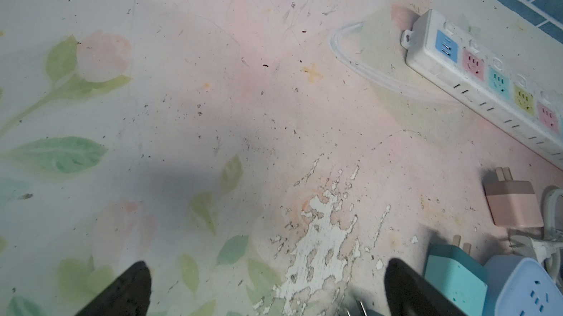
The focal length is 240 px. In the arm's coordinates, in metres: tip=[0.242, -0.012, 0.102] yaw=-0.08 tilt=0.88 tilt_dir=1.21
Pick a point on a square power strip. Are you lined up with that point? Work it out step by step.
Square power strip: pixel (529, 112)
Going straight down, the gripper lands at: (226, 245)
Error right in the picture ≈ 0.365 m
Error up in the picture ≈ 0.136 m
Picture right, in the arm's axes = (cos(yaw), sin(yaw)) = (cos(-0.08), sin(-0.08)) = (0.997, -0.080)
Picture up, in the arm's axes = (-sin(yaw), cos(yaw)) = (0.080, 0.997)
Move = error right × picture right + error up × picture up = 0.365 × (0.997, -0.080) + 0.136 × (0.080, 0.997) = (0.375, 0.106) m
New position = tip + move = (0.242, -0.012) + (0.375, 0.106) = (0.617, 0.094) m
Length of the move = √(0.375² + 0.106²) = 0.390 m
Lined up (within 0.02 m)? 0.390 ≥ 0.02, so no
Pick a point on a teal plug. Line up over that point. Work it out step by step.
Teal plug: pixel (455, 274)
Going straight down, the gripper lands at: (226, 245)
Error right in the picture ≈ 0.189 m
Error up in the picture ≈ -0.024 m
Picture right, in the arm's axes = (cos(yaw), sin(yaw)) = (cos(-0.08), sin(-0.08)) = (0.997, -0.080)
Picture up, in the arm's axes = (-sin(yaw), cos(yaw)) = (0.080, 0.997)
Move = error right × picture right + error up × picture up = 0.189 × (0.997, -0.080) + (-0.024) × (0.080, 0.997) = (0.187, -0.039) m
New position = tip + move = (0.242, -0.012) + (0.187, -0.039) = (0.429, -0.051) m
Length of the move = √(0.187² + (-0.039)²) = 0.191 m
Lined up before moving (within 0.02 m)? 0.191 ≥ 0.02, so no
